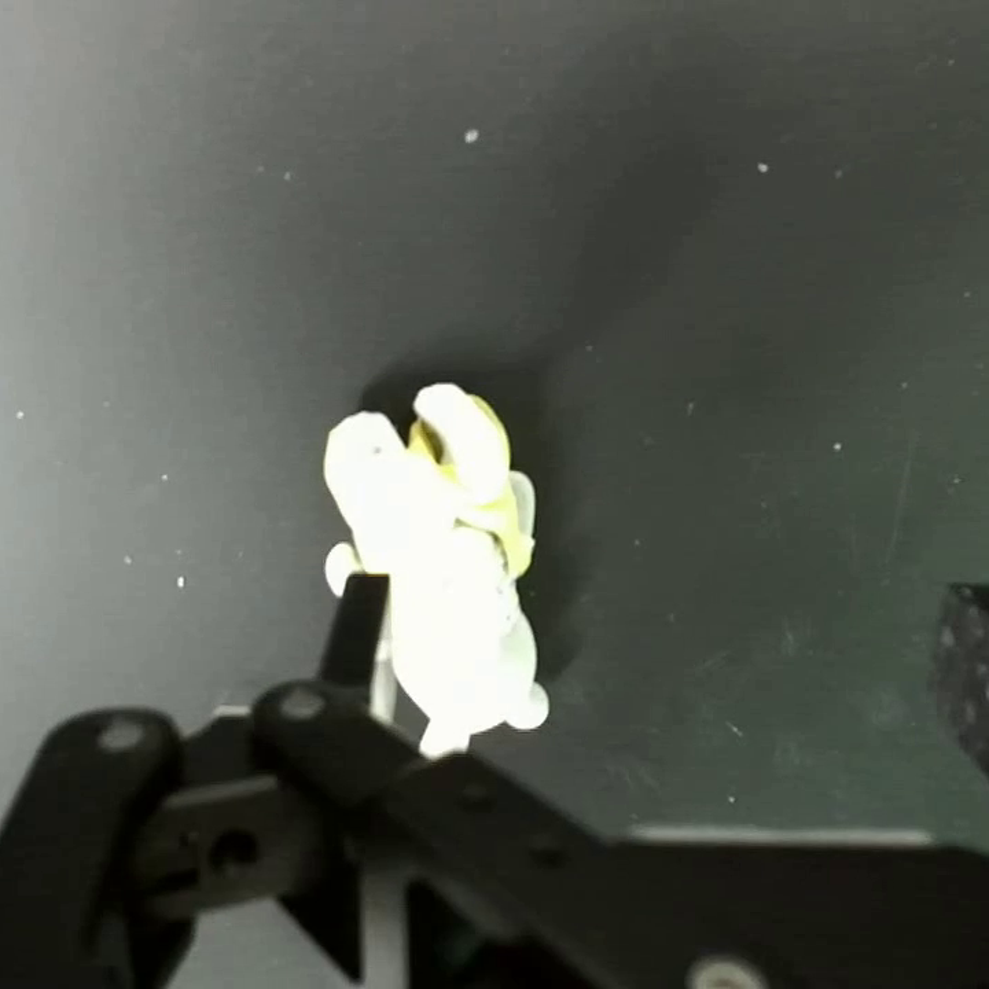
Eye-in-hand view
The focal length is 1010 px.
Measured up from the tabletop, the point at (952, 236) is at 0.0 centimetres.
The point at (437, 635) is 3.1 centimetres above the tabletop.
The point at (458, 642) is 3.1 centimetres above the tabletop.
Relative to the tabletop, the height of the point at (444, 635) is 3.1 centimetres.
